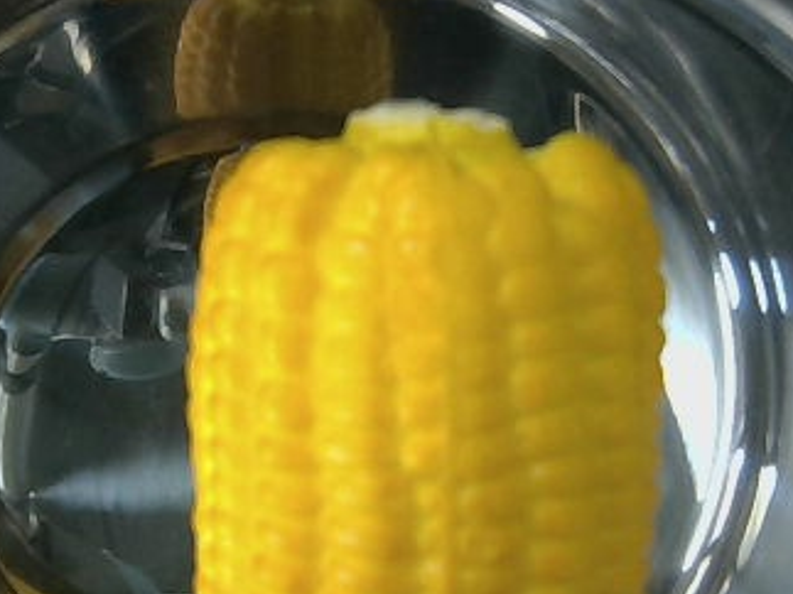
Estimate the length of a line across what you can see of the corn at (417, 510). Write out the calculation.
True span ≈ 4.6 cm
Endpoints: (195, 510), (651, 510)
Span in the image = 651 - 195 = 456 px
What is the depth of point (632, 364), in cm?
10.8
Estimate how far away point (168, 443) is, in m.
0.229
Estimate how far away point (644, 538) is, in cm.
11.3
